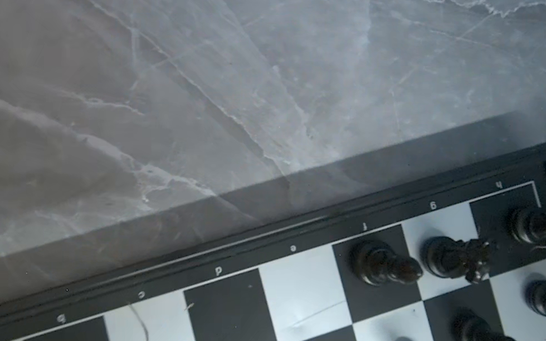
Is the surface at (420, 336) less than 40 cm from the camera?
yes
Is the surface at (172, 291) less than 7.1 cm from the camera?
no
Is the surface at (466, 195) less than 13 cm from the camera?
no
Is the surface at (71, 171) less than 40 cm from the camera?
yes
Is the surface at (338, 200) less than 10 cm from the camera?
no
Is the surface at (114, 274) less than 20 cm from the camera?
yes
